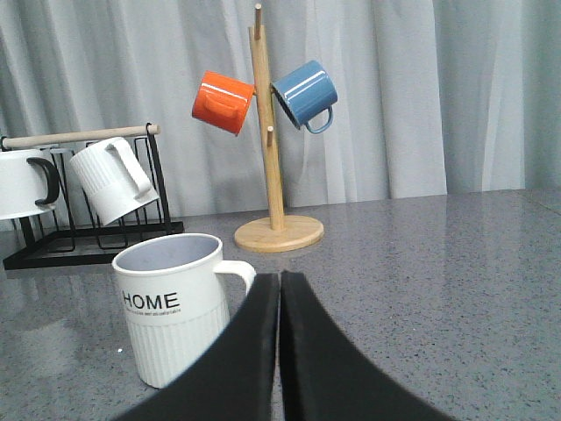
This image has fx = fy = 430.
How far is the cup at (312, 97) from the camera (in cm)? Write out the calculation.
Physical size ~ 7.1 cm
Edges: (287, 113), (333, 86)
Apparent size = sqrt((333 - 287)**2 + (113 - 86)**2) = 53 px
Distance = focal length * physical size / apparent size = 430 * 7.1 / 53 = 57.6 cm
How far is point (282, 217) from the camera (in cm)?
64.6
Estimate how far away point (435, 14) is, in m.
0.690
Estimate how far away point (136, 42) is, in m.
0.744
